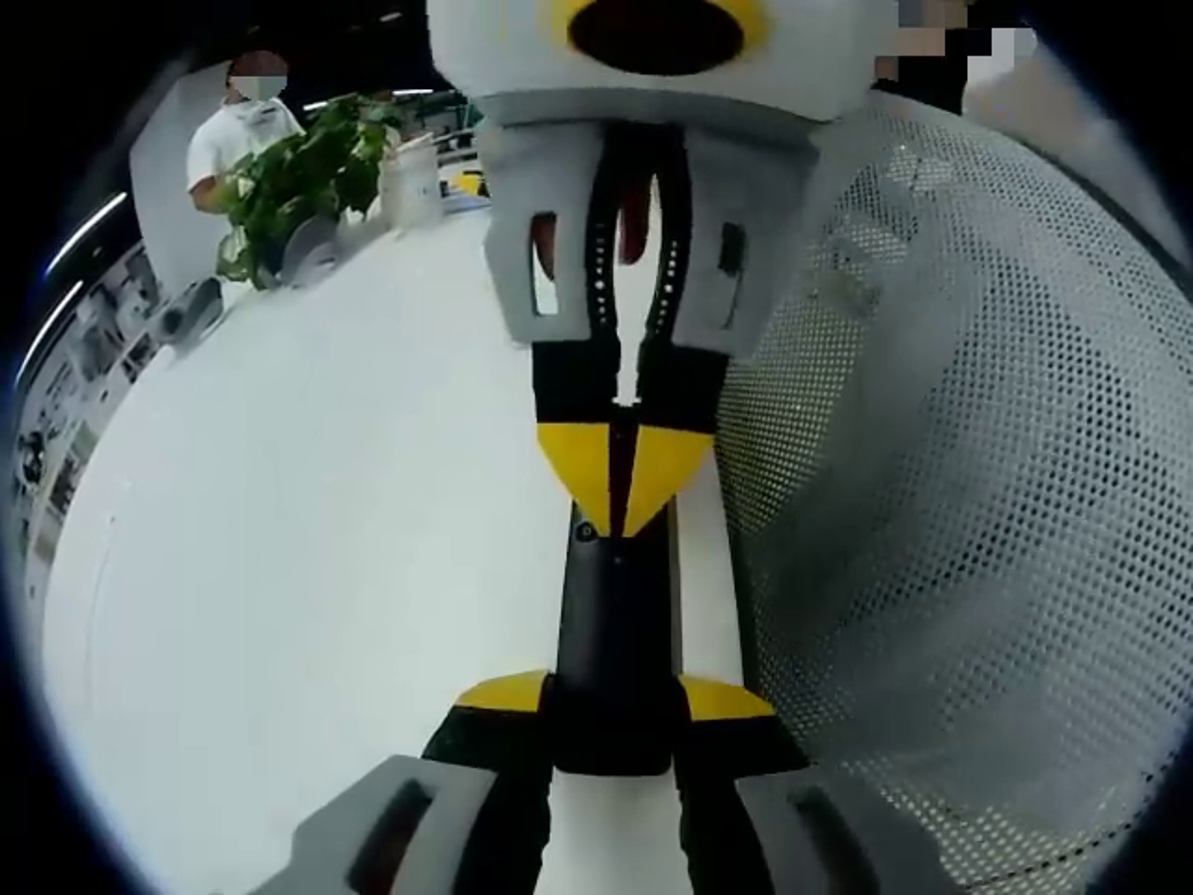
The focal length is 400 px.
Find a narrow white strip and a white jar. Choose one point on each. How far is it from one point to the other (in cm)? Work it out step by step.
Narrow white strip: at (703, 597), depth ~ 14.3 cm
White jar: at (407, 181), depth ~ 37.0 cm
Difference across the image ~ 56.9 cm
Depth difference = 37.0 - 14.3 = 22.7 cm
Total distance = sqrt(difference across the image**2 + depth difference**2) = sqrt(56.9**2 + 22.7**2) = 61.3 cm
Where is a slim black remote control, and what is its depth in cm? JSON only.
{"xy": [610, 625], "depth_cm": 12.9}
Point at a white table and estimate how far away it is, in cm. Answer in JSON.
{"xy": [282, 541], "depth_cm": 14.8}
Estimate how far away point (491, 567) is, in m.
0.149
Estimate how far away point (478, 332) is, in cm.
24.6
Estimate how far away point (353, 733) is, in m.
0.102
